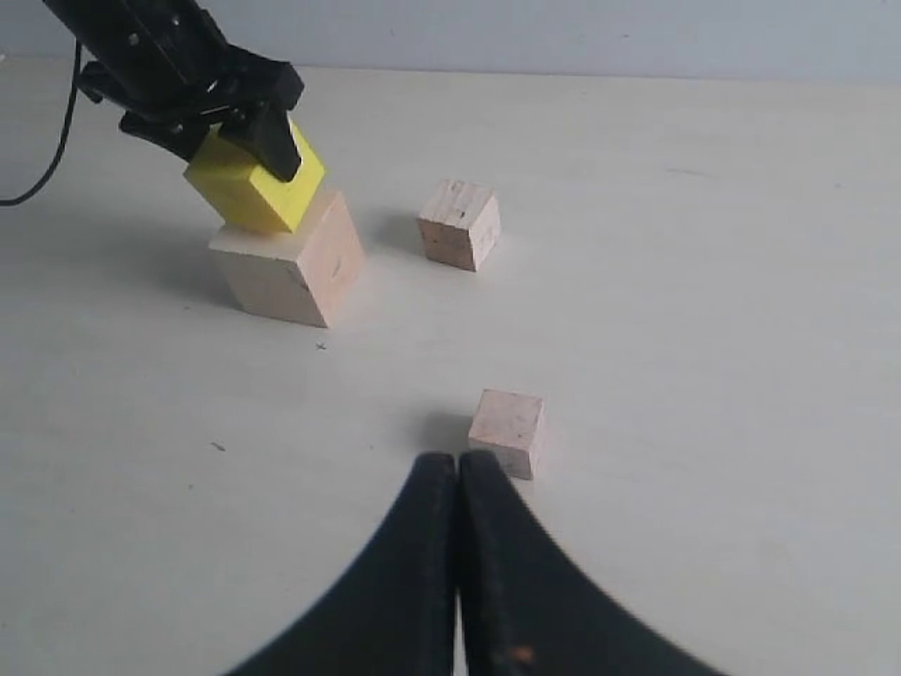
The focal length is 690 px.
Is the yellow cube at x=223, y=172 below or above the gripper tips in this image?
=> The yellow cube at x=223, y=172 appears above the gripper tips in the image.
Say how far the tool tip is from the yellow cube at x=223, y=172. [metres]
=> 0.393 m from the fingertips.
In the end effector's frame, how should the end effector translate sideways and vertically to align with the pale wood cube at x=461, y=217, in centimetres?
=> Move the gripper 1.3 cm right and 4.8 cm down.
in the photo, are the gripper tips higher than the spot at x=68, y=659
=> Yes.
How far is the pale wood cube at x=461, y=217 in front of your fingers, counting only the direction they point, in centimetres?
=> 43.5 cm from the fingertips.
